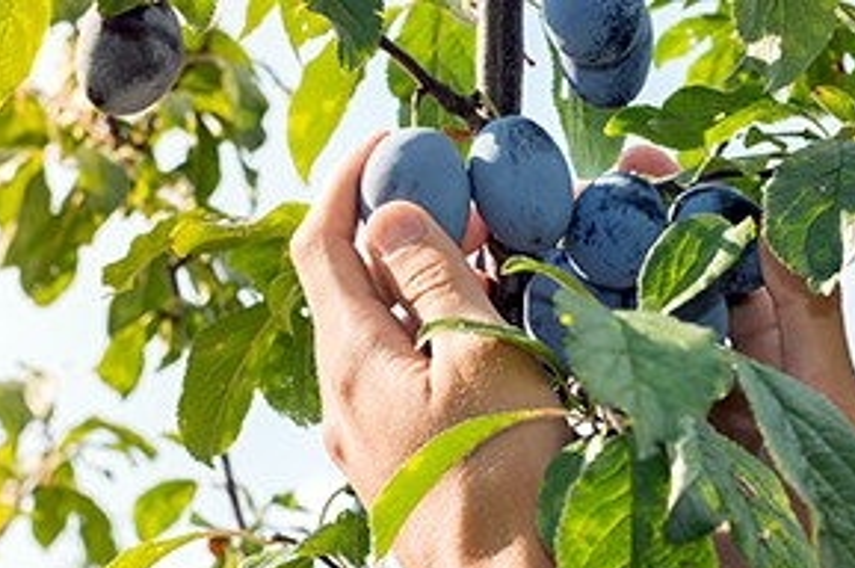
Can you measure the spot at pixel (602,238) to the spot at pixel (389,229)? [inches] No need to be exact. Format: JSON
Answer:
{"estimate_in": 3}
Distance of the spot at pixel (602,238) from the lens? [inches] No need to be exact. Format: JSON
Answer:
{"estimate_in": 39}
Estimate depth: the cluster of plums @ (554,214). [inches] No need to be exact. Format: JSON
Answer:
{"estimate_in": 39}
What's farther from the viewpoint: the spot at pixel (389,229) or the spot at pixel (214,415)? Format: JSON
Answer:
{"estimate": "spot at pixel (214,415)"}
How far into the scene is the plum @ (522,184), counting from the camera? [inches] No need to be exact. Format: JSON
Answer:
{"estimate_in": 39}
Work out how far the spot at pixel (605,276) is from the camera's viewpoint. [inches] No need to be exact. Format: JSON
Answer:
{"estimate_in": 40}
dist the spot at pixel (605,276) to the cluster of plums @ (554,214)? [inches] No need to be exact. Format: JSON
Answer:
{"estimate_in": 1}
